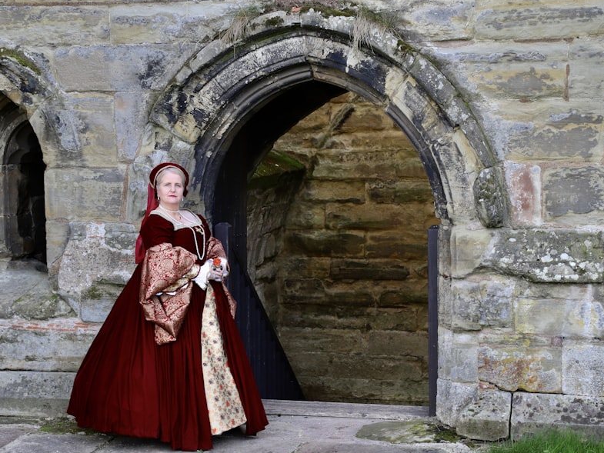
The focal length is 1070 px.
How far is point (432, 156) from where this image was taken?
5.66m

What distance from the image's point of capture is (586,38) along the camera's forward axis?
5.41 m

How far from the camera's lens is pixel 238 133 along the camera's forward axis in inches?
263

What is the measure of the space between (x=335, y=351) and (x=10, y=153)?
405cm

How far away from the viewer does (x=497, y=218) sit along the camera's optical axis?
5.53 metres

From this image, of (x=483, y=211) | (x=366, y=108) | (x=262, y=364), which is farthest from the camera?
(x=366, y=108)

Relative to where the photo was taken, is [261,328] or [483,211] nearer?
[483,211]

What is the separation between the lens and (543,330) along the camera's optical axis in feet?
18.2

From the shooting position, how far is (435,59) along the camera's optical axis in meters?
5.58

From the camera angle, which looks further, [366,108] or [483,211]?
[366,108]

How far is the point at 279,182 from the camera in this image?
28.5ft

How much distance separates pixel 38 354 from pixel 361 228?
12.5 ft

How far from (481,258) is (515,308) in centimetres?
31

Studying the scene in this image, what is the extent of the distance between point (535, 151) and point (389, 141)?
12.1ft

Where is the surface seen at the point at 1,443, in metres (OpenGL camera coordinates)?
(-1.59, -1.15, -5.67)

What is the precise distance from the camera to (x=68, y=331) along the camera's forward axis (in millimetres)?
6168

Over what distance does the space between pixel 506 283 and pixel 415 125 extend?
0.95m

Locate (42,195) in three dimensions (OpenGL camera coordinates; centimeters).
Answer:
(-165, 20, -680)

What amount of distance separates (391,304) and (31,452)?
14.9 ft

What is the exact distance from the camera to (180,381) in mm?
5441

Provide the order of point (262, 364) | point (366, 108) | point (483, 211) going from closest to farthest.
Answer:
1. point (483, 211)
2. point (262, 364)
3. point (366, 108)

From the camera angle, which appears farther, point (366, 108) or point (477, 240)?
point (366, 108)

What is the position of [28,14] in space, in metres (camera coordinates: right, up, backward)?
(-1.55, 1.20, -6.04)
